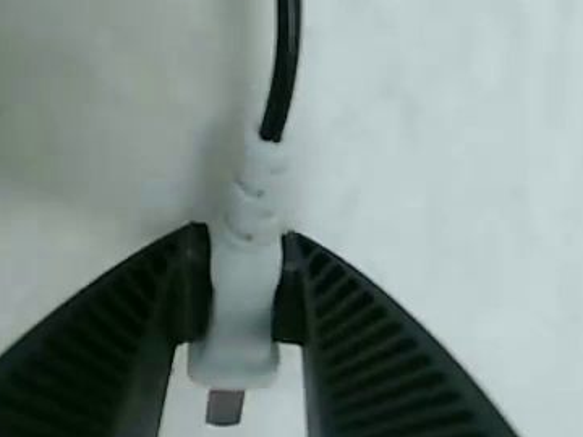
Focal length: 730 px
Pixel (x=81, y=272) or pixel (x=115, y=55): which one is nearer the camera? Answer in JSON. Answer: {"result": "pixel (x=115, y=55)"}
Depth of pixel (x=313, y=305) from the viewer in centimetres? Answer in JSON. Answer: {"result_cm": 11.1}
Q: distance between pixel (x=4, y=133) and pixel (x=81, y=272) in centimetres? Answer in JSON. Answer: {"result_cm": 3.1}
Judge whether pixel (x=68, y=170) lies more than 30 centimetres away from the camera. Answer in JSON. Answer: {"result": false}
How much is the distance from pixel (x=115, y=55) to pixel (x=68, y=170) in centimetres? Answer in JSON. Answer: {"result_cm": 2.4}
